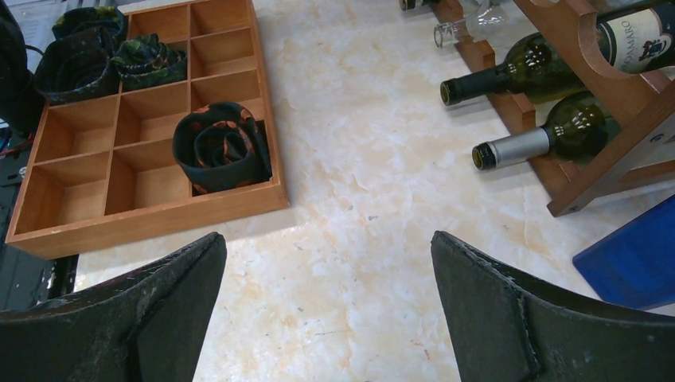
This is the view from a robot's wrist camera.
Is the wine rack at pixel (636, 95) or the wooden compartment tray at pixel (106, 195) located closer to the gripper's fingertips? the wine rack
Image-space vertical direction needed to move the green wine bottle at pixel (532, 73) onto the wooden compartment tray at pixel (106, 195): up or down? down
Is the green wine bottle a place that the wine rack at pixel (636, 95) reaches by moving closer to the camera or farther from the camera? farther
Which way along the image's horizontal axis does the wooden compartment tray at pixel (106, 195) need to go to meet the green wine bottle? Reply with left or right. right
